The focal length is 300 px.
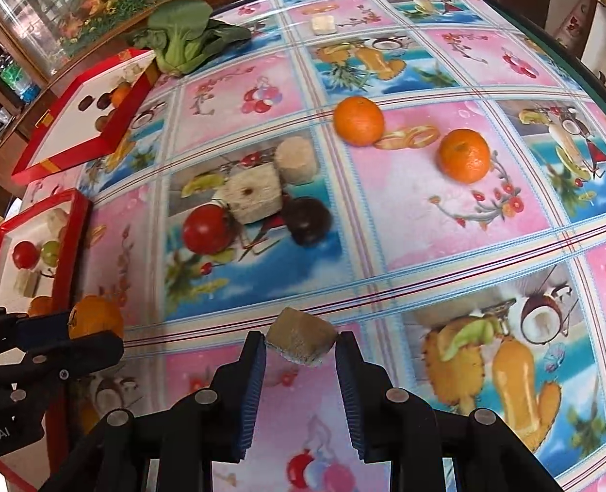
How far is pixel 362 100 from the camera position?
184 millimetres

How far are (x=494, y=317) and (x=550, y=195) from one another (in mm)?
108

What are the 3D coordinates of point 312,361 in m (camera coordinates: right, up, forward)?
(0.004, -0.045, 0.111)

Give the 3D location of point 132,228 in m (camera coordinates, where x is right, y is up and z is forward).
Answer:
(-0.143, 0.016, 0.221)

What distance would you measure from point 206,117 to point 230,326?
0.664ft

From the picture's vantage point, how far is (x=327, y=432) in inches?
5.21

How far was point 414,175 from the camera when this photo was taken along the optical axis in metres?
0.187

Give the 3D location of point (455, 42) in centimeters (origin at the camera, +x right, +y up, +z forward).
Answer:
(17.5, 23.8, 25.2)

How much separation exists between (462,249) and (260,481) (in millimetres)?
176

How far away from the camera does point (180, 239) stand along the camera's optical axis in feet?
0.672

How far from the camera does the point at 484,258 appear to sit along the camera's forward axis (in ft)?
0.505

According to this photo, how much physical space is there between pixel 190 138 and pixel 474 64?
29.5 centimetres

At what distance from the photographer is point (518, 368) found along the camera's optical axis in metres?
0.122

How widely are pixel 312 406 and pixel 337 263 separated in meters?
0.082

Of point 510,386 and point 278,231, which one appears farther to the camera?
point 278,231

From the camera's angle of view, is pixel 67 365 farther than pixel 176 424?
Yes

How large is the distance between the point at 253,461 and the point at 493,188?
0.226 meters

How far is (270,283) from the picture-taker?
17.5cm

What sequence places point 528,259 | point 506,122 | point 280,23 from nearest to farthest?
point 528,259 → point 506,122 → point 280,23

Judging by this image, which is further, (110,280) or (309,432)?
(110,280)

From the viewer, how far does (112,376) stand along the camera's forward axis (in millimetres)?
169

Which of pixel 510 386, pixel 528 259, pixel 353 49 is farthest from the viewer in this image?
pixel 353 49

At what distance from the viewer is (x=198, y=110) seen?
270 mm
